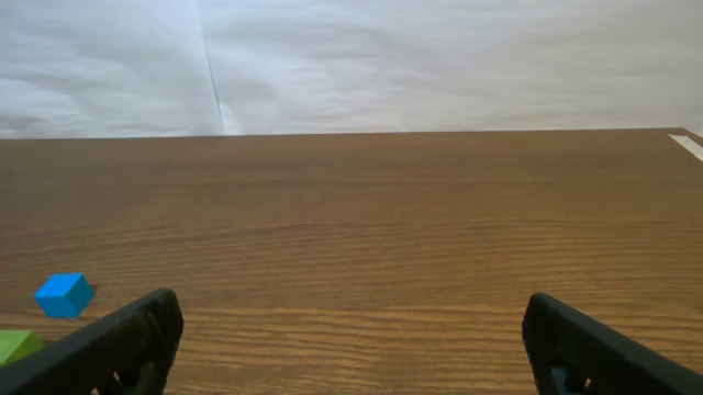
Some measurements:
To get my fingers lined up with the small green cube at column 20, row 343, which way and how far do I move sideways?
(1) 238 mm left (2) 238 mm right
1

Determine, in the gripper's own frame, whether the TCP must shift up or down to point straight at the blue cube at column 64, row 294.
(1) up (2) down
2

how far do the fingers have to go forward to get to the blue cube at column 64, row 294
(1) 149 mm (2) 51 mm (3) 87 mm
1

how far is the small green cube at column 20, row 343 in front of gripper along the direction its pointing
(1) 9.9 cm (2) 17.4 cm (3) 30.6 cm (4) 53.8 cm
1

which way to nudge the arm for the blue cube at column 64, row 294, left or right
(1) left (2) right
1

